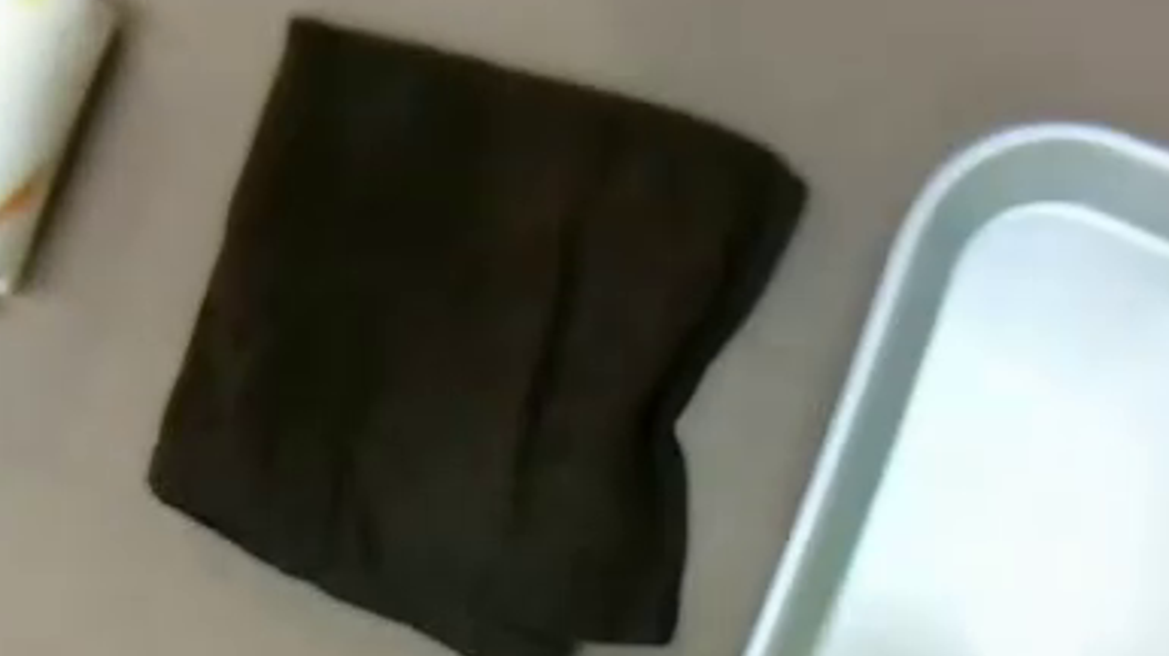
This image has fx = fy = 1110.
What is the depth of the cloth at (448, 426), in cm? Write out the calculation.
True span ≈ 16.5 cm
Opposite edges: (390, 617), (554, 80)
Span in pixels = √((554 − 390)² + (617 − 80)²) = 561 px
Depth = focal length × true span / span in pixels = 1110 × 16.5 / 561 = 32.6 cm
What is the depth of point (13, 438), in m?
0.372
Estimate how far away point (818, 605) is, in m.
0.287
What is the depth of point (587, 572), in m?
0.301
